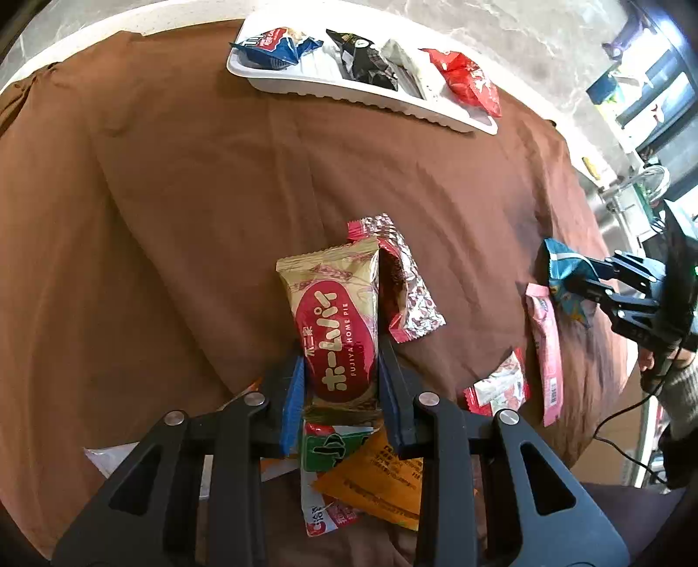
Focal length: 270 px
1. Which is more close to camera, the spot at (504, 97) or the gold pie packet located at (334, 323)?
The gold pie packet located at (334, 323).
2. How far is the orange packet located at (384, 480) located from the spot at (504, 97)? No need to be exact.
63 cm.
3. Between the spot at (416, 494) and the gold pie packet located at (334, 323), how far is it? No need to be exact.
8 cm.
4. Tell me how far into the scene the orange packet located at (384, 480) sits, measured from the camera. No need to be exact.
9 cm.
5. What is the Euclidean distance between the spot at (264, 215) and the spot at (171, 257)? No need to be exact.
6 cm.
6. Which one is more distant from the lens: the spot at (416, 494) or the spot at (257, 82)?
The spot at (257, 82).
